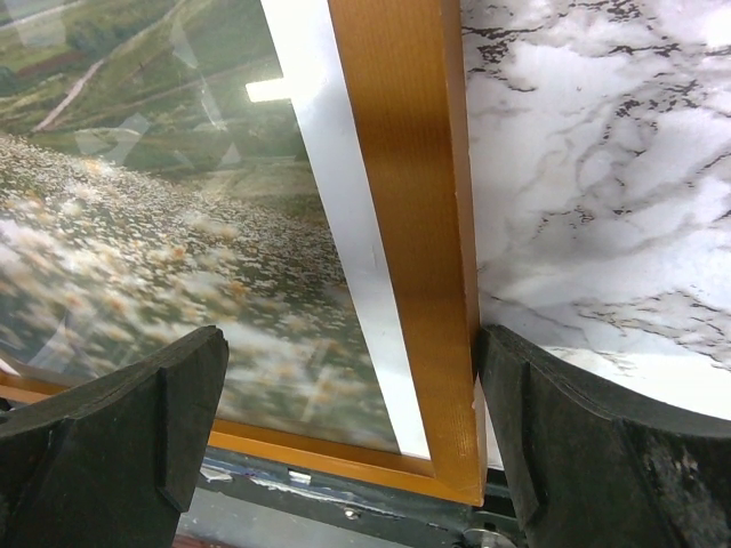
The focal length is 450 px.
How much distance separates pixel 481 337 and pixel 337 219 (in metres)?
0.06

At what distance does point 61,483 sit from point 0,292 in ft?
0.74

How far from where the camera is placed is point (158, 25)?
107mm

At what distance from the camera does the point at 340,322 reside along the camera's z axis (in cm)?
16.3

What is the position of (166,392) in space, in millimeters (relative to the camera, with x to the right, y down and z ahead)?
(-47, 27, 104)

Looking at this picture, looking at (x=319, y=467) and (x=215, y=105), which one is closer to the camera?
(x=215, y=105)

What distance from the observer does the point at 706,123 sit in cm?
9.1

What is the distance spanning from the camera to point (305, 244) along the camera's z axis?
0.468ft

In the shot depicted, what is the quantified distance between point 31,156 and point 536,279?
17.4 cm

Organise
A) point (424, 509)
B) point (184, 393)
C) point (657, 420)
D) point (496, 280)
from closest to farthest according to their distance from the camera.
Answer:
point (657, 420)
point (184, 393)
point (496, 280)
point (424, 509)

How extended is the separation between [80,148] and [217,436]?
0.17 meters

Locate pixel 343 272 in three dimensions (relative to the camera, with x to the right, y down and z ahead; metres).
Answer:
(-0.008, -0.001, 0.145)

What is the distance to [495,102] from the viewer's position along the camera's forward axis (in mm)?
101

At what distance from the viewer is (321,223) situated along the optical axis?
134 millimetres

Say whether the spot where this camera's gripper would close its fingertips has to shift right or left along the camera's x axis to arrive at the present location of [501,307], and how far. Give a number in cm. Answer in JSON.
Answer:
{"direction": "right", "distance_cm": 4.8}

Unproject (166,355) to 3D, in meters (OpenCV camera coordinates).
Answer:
(-0.051, 0.020, 0.113)

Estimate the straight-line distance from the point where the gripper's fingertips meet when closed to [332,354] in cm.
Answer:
3.2

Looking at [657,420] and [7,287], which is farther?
[7,287]

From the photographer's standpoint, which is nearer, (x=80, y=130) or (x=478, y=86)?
(x=478, y=86)

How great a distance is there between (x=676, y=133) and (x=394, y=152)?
0.196ft

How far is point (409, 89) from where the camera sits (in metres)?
0.09

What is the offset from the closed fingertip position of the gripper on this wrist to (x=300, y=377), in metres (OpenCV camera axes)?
(-0.024, 0.025, 0.048)

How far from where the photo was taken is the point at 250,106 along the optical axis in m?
0.11

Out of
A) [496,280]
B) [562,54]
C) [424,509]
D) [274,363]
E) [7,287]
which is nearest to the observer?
[562,54]

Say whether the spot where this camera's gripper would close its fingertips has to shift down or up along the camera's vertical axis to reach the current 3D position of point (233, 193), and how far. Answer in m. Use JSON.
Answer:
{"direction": "up", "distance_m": 0.045}

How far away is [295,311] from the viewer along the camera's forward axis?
0.17 m

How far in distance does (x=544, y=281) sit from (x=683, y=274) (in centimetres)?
3.4
